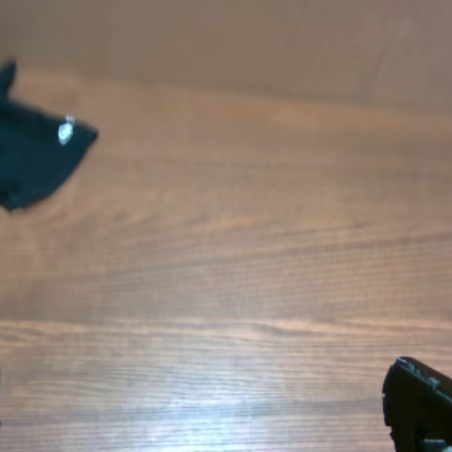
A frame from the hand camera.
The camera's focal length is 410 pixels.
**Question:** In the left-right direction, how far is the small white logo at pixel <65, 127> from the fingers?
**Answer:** 14.7cm left

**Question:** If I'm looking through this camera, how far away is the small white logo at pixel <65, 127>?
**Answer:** 46.2cm

